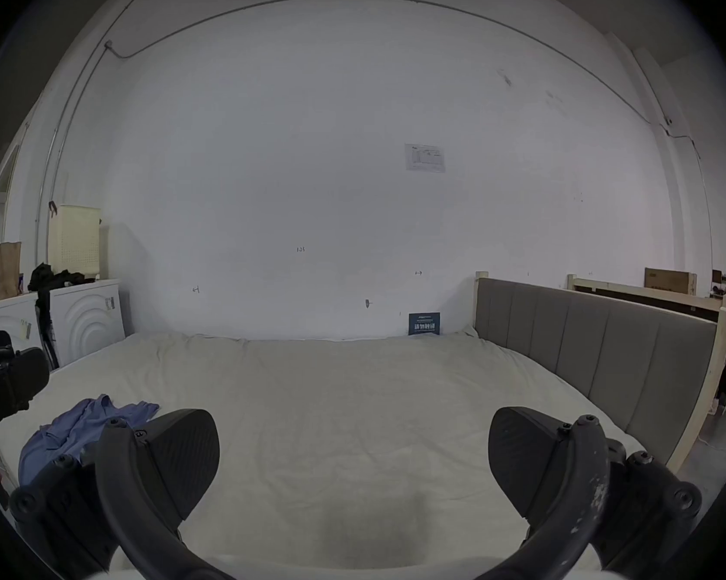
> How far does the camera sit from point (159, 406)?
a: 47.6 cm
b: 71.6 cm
a
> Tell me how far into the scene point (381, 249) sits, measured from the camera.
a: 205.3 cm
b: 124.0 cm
b
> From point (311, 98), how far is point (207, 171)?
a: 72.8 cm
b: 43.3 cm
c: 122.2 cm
a
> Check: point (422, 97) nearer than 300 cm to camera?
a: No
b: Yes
b
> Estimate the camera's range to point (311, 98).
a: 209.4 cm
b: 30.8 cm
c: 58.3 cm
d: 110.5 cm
d
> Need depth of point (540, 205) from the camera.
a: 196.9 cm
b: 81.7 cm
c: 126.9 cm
c
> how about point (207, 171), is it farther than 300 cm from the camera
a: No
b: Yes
a
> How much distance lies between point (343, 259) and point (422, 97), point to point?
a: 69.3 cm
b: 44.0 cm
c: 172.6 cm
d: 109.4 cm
d
